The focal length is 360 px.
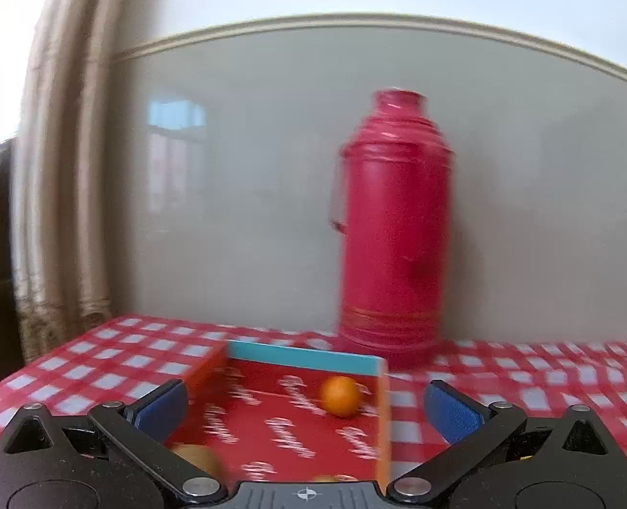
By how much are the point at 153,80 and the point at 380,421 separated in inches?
27.84

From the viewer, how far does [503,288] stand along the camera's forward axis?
0.550 m

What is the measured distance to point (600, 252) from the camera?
1.675 ft

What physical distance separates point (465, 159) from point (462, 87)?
128mm

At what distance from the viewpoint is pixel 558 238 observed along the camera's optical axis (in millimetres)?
525

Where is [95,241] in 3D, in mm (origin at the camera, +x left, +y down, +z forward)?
(413, -35, 598)

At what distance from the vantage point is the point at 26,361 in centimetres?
53.8

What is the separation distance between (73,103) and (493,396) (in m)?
0.841

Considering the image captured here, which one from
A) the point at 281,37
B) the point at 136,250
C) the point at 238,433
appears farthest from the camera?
the point at 136,250

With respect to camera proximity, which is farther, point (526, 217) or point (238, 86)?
point (238, 86)

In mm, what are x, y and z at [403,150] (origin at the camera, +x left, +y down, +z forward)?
(-105, -123, 401)

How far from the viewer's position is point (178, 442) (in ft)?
0.851

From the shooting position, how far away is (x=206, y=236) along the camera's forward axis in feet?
2.053

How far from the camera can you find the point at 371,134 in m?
0.424

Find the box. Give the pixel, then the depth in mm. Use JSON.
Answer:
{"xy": [260, 421], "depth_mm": 314}

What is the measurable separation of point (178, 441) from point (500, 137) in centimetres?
61.9

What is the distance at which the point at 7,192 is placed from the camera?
0.571 m
